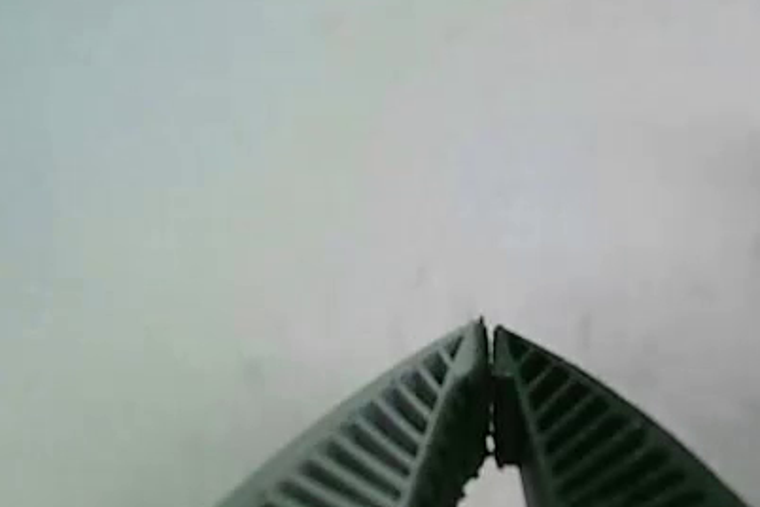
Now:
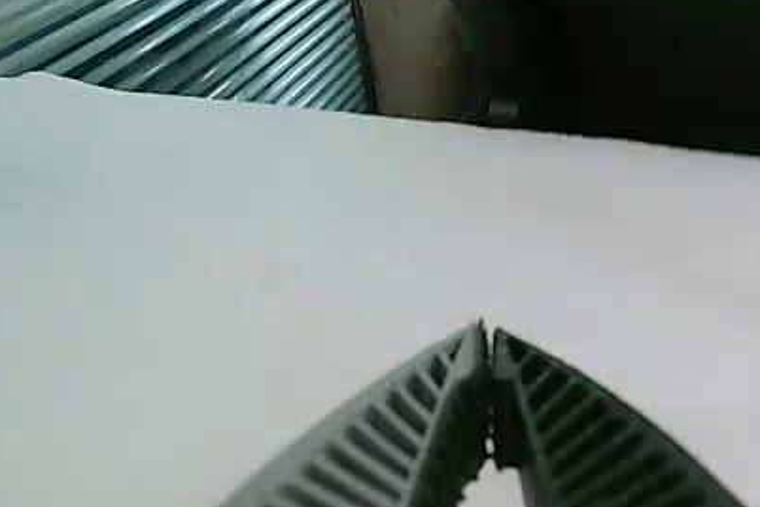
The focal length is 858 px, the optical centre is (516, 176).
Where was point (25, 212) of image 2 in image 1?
out of view
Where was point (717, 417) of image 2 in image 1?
out of view
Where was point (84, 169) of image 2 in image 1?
out of view
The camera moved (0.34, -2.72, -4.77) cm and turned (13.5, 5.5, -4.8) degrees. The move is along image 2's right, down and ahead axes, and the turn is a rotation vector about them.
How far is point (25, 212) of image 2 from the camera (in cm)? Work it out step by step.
Match in image 1: out of view, so can't triangulate
Depth by eye ≈ 38.0 cm
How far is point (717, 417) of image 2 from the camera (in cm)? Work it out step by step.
Match in image 1: out of view, so can't triangulate
Depth by eye ≈ 28.9 cm
